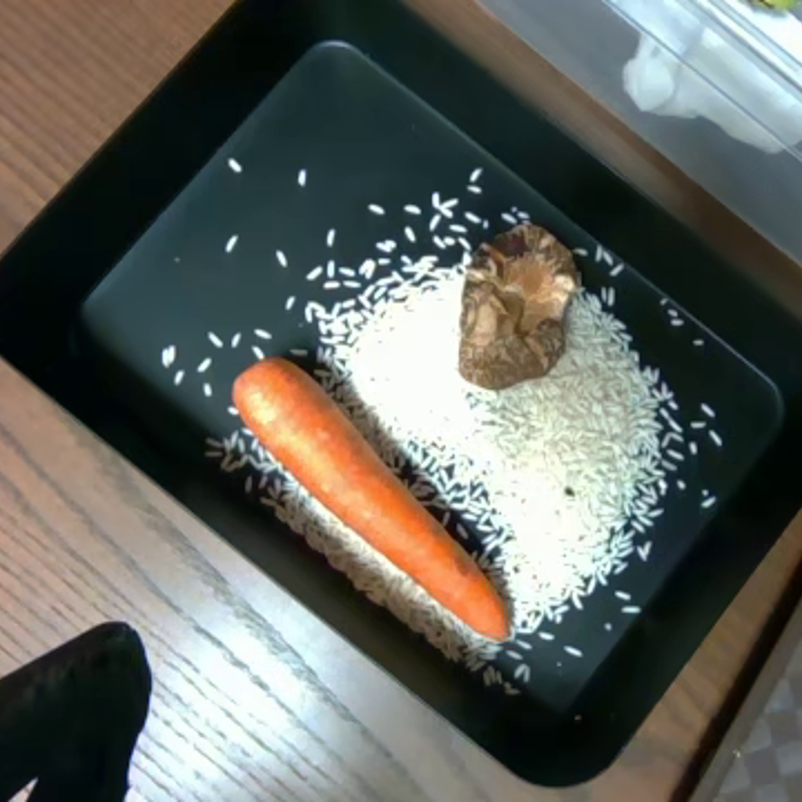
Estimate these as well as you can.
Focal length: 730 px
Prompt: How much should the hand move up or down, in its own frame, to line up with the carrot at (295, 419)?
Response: 45 mm down

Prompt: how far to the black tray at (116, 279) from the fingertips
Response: 253 mm

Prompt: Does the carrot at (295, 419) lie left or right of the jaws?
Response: left

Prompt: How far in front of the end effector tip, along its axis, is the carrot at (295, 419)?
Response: 154 mm

